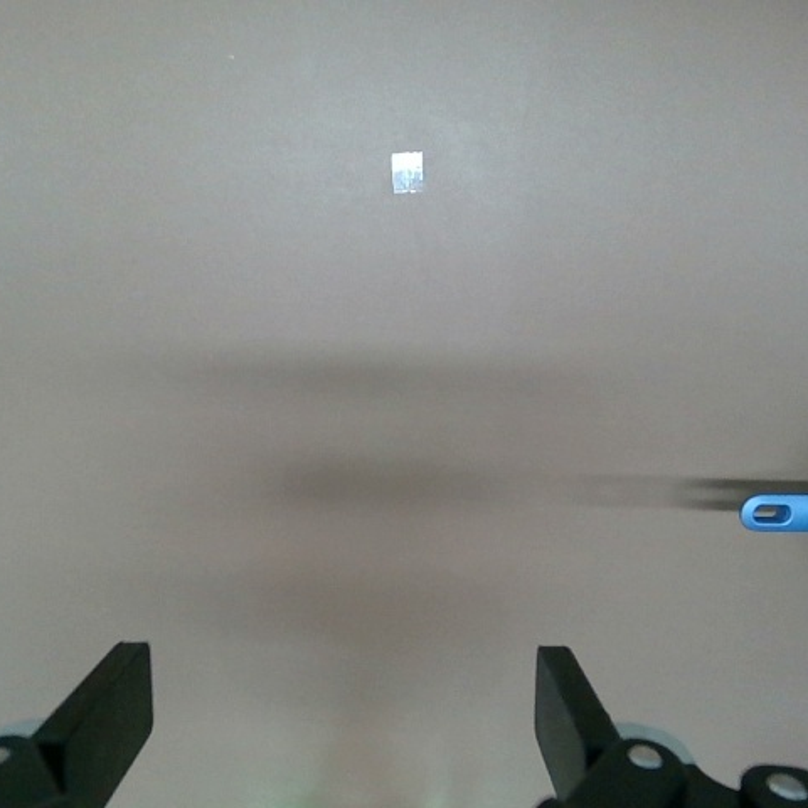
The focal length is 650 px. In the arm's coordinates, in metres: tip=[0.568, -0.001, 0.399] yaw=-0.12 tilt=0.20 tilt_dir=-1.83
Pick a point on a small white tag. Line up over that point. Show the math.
Small white tag: at (409, 170)
Spot straight below the gripper: (386, 350)
Error right in the image ≈ 0.022 m
Error up in the image ≈ 0.145 m
Image right, in the arm's axes = (cos(yaw), sin(yaw)) = (cos(-0.12), sin(-0.12)) = (0.993, -0.120)
Image up, in the arm's axes = (-sin(yaw), cos(yaw)) = (0.120, 0.993)
Move = error right * image right + error up * image up = 0.022 * (0.993, -0.120) + 0.145 * (0.120, 0.993) = (0.039, 0.141) m
Goal = tip + move = (0.568, -0.001) + (0.039, 0.141) = (0.607, 0.140) m
Length of the move = sqrt(0.039^2 + 0.141^2) = 0.146 m
Lined up already (within 0.02 m)? 0.146 >= 0.02, so no
